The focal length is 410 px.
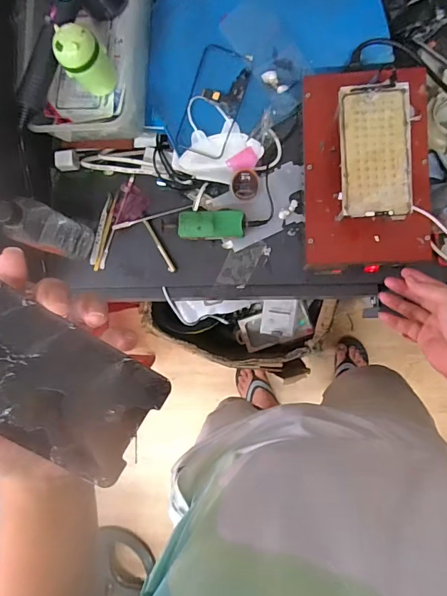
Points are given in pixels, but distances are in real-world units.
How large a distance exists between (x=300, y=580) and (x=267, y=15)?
0.651 m

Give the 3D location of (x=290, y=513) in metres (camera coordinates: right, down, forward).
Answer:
(0.049, 0.158, 0.300)

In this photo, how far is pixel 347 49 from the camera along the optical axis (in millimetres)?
588

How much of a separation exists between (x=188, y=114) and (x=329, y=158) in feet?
0.700

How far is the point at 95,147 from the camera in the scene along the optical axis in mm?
664

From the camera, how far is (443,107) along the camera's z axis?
0.579 metres

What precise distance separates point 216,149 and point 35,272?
32.5 centimetres

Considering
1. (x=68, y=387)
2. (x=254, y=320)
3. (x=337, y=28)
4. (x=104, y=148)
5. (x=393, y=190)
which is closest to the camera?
(x=68, y=387)

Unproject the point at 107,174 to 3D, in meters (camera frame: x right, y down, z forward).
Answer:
(-0.186, -0.198, 0.658)

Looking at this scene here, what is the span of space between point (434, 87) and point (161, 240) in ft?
1.466

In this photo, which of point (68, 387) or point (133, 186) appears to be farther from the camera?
point (133, 186)

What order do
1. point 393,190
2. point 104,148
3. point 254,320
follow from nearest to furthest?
point 393,190 < point 104,148 < point 254,320

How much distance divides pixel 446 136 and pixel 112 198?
494 millimetres

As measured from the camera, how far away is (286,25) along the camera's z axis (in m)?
0.580

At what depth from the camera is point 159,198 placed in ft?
2.127

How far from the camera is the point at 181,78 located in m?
0.583

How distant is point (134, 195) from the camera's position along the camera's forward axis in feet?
2.181

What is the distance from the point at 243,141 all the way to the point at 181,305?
620 millimetres

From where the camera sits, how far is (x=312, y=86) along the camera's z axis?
0.554 metres

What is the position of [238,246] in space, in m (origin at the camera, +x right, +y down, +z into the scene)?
(0.023, -0.080, 0.637)

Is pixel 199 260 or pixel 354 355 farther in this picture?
pixel 354 355

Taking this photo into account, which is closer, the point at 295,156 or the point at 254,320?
the point at 295,156

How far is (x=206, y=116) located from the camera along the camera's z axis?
600 mm
